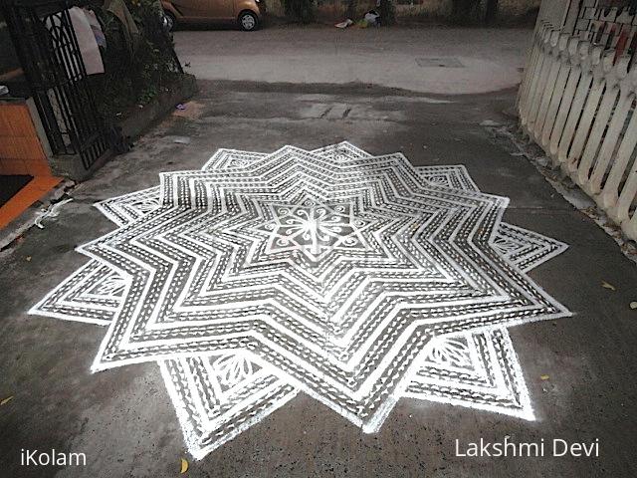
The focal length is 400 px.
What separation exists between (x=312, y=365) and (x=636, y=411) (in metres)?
1.57

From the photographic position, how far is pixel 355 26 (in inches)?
500

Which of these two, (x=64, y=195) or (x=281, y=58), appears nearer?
(x=64, y=195)

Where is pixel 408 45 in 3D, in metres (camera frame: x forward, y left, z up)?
(10.22, -2.30, 4.94)

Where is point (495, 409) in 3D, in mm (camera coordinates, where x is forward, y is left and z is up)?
(1921, -848, -819)

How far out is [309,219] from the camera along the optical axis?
3393 mm

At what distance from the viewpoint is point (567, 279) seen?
2680 mm

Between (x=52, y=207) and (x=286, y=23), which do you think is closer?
(x=52, y=207)

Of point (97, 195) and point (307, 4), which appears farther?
point (307, 4)

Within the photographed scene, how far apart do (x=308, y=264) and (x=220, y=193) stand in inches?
55.4

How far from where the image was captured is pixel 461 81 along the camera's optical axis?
23.7ft

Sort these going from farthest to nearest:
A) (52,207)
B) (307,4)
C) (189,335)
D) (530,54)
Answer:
(307,4), (530,54), (52,207), (189,335)

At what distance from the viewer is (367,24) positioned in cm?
1260

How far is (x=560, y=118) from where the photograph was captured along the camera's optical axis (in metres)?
3.82

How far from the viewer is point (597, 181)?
3.25 m

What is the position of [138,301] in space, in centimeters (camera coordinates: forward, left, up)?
(258, 116, -40)

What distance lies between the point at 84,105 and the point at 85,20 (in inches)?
32.8

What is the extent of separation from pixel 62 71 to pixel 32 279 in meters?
2.30

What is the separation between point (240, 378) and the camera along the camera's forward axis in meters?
2.08

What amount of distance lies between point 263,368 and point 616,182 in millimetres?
2925

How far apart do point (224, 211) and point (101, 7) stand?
3.44 meters

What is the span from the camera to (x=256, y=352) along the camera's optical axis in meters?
2.22

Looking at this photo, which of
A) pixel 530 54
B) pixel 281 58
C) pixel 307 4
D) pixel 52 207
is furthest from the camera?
pixel 307 4
